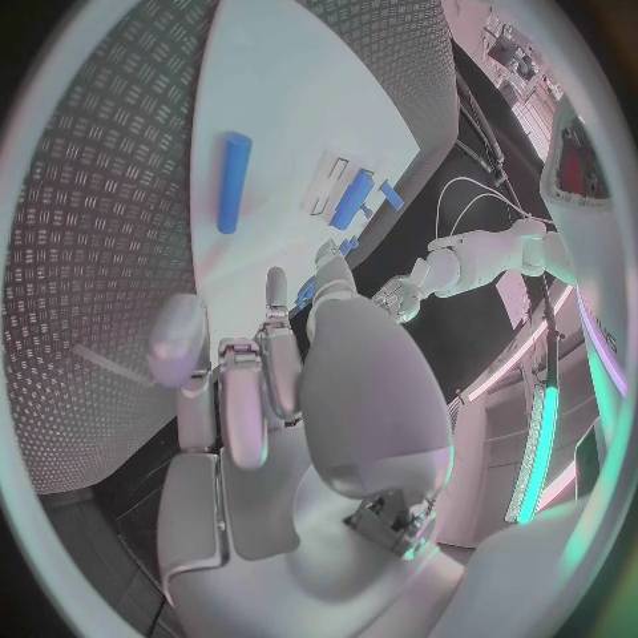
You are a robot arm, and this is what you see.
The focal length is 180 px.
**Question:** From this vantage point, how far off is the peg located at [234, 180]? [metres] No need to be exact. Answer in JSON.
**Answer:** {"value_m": 0.08}

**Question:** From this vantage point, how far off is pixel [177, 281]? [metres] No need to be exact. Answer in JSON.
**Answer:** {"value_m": 0.13}

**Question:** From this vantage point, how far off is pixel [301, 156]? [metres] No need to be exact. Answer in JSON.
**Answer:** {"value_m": 0.12}

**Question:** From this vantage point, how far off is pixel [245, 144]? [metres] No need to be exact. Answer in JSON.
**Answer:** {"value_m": 0.07}

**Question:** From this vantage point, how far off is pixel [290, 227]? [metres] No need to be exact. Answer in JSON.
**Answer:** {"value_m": 0.19}

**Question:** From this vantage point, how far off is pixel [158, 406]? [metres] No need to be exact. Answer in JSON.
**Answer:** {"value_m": 0.24}

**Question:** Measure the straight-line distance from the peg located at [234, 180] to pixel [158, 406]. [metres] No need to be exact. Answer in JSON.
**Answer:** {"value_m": 0.34}

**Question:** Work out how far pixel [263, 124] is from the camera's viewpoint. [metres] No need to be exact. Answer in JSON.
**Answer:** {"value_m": 0.08}

